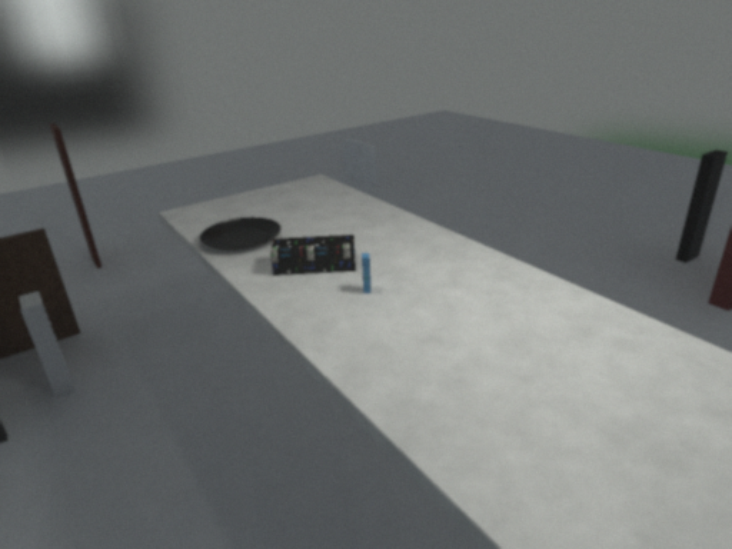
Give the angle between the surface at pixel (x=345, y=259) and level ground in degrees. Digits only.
90
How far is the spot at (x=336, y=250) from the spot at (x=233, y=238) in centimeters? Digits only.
35
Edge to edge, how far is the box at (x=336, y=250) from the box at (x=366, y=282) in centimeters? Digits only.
8
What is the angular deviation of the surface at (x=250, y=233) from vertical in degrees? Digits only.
89
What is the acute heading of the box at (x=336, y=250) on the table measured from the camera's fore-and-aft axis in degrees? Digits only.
89
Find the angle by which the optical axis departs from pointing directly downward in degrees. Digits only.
62
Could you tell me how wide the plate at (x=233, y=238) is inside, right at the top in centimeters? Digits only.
20
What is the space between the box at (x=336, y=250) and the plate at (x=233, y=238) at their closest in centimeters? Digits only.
7
